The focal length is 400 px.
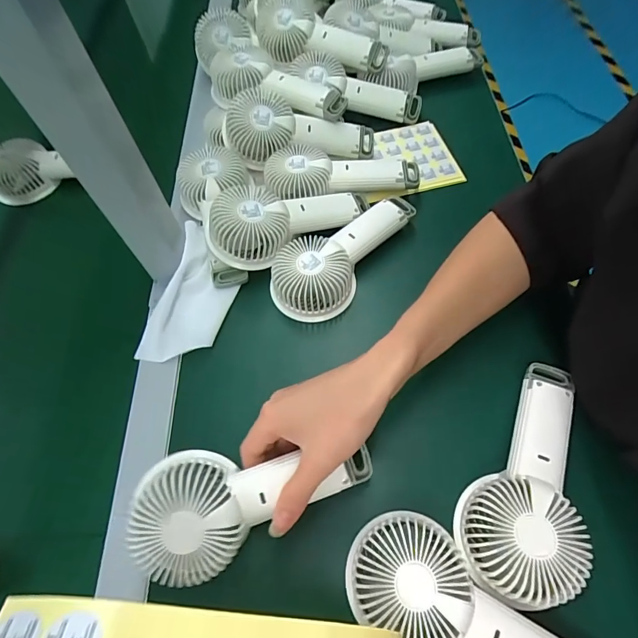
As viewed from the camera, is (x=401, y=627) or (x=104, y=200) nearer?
(x=401, y=627)

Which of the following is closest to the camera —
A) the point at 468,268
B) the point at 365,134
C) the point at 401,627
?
the point at 401,627

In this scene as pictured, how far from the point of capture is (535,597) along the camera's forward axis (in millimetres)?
265

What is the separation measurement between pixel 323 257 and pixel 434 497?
0.258 metres

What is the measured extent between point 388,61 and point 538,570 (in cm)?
57.4

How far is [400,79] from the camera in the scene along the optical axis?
0.534 m

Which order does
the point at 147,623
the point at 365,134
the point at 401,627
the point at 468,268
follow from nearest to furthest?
the point at 147,623 → the point at 401,627 → the point at 468,268 → the point at 365,134

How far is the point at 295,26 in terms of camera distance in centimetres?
51.4

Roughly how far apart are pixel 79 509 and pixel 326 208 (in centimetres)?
56.1

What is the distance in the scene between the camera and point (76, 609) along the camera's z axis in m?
0.184

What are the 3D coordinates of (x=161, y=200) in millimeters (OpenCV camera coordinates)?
(-147, -111, 374)

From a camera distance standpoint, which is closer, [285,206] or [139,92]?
[285,206]

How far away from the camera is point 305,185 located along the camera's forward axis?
18.01 inches

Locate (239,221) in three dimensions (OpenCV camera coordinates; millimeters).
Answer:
(-80, -97, 398)

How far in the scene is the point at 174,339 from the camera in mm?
396

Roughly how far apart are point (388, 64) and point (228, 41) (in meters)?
0.227

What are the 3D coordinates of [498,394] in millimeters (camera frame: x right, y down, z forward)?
(172, 72, 382)

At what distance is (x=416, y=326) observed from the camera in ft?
0.975

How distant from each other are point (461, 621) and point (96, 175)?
0.417 metres

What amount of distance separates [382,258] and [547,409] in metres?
0.218

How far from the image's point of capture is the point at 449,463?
392 millimetres

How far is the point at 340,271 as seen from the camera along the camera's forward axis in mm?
397

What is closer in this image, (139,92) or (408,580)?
(408,580)
